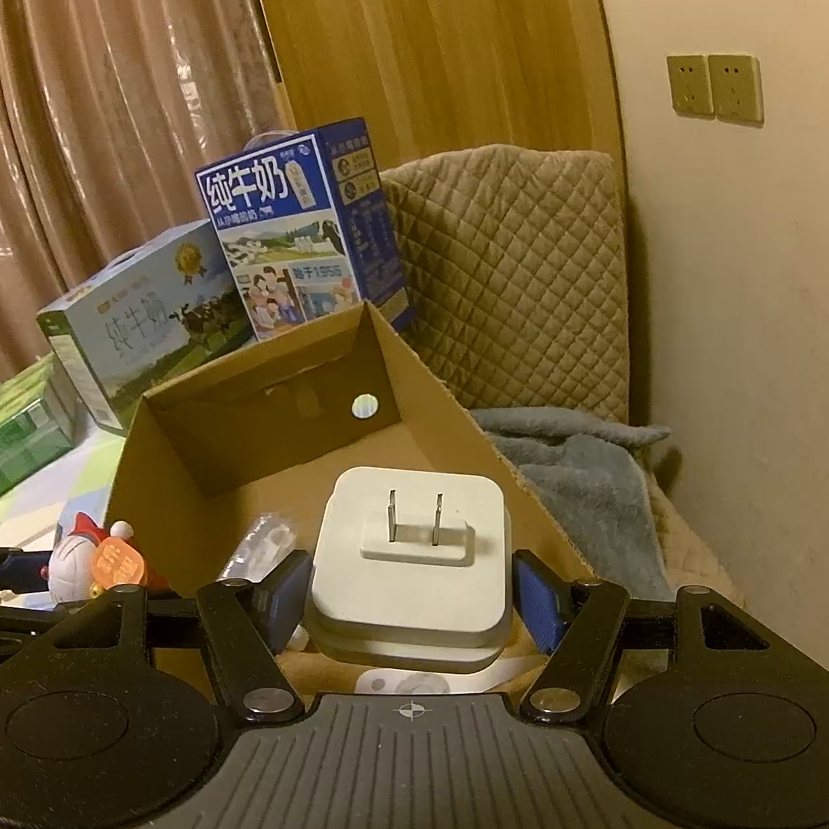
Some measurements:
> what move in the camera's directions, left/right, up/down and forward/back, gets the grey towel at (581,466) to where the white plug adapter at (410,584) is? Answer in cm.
left 25.2, down 0.1, back 57.6
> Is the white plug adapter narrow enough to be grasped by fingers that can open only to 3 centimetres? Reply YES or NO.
NO
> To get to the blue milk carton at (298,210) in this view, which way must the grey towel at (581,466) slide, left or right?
left
